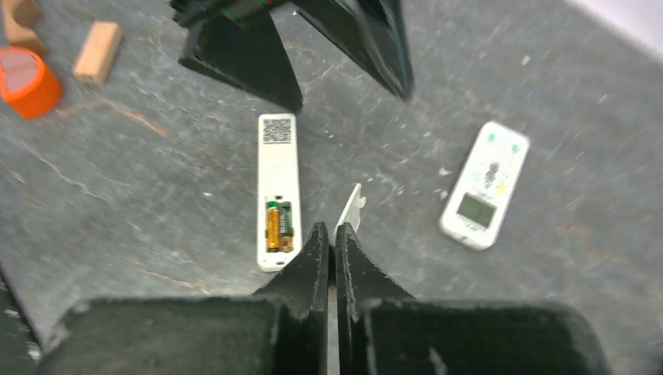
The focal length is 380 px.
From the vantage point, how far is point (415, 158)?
0.375m

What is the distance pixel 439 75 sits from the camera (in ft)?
1.402

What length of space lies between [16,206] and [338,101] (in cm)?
31.0

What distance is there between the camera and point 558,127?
1.330 feet

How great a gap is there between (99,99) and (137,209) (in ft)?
0.447

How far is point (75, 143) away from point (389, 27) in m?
0.330

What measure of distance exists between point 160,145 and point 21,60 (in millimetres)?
152

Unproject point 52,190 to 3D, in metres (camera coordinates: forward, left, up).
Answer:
(0.335, 0.248, -0.002)

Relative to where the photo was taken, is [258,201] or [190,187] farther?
[190,187]

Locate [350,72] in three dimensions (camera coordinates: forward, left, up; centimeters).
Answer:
(42.0, -2.2, 12.9)

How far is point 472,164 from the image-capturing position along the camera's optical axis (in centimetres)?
35.2

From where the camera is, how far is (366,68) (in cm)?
16.9

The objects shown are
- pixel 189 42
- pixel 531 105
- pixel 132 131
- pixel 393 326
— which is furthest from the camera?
pixel 531 105

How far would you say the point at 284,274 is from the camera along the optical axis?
94 millimetres

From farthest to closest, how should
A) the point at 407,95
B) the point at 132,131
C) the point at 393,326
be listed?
the point at 132,131
the point at 407,95
the point at 393,326

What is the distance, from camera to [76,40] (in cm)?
41.6

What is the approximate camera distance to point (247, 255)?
1.050 feet

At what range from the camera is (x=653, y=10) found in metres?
0.469

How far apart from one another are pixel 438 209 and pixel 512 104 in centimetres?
16.6

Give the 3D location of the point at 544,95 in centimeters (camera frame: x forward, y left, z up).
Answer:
(42.5, -24.6, 10.6)

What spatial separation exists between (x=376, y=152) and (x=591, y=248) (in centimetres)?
22.1

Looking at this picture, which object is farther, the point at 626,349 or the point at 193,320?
the point at 626,349

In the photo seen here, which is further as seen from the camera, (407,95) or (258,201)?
(258,201)
